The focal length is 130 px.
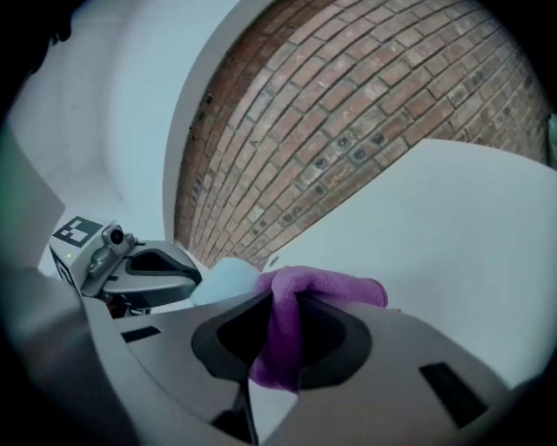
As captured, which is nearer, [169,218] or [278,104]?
[278,104]

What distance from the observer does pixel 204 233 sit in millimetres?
850

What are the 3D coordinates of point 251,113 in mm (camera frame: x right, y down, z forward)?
(-105, -395, 375)

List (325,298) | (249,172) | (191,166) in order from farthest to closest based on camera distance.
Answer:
1. (191,166)
2. (249,172)
3. (325,298)

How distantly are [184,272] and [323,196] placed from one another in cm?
45.0

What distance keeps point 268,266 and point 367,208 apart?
48.6 centimetres

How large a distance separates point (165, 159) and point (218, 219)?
1.359 feet

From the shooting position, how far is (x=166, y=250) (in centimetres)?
13.0

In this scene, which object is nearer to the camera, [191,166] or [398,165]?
[398,165]

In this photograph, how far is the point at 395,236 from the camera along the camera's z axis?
0.19 metres

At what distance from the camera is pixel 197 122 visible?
441 mm

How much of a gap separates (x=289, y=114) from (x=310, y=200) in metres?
0.31

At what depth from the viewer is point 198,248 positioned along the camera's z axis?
101.6 centimetres

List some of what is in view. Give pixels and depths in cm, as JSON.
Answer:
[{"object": "purple cloth", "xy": [291, 323], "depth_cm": 9.2}]

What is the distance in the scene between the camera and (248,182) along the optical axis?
0.53 metres

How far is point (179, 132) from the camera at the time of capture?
1.295ft

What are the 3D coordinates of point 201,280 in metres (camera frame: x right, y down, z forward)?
(-0.084, 0.058, 0.119)

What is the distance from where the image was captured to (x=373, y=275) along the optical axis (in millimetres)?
179
